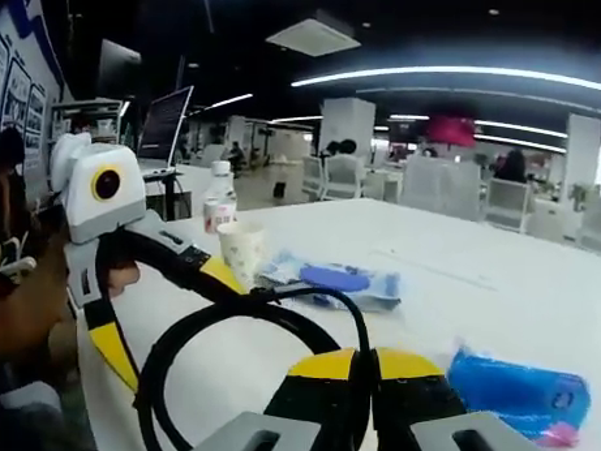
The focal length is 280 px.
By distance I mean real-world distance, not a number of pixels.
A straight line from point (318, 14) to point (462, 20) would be 162.6cm long.
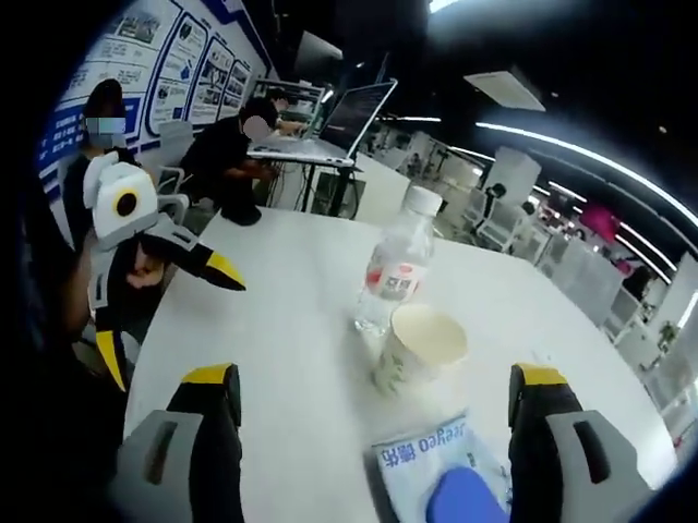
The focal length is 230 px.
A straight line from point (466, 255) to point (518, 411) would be 64.1cm long.
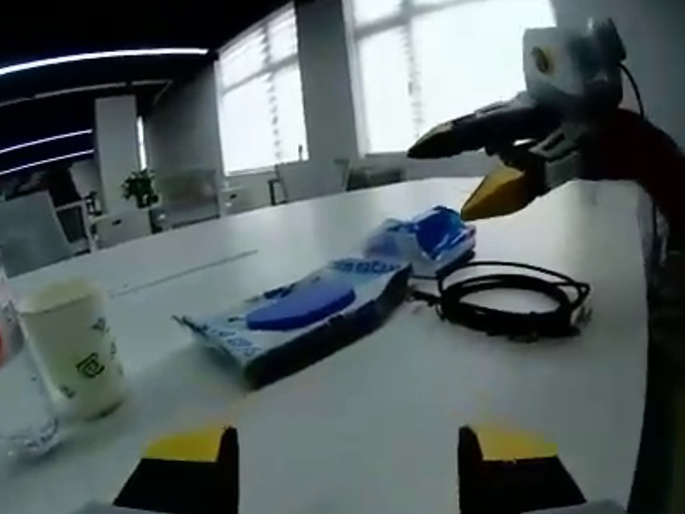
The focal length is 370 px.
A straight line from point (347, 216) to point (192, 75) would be 540.9cm long.
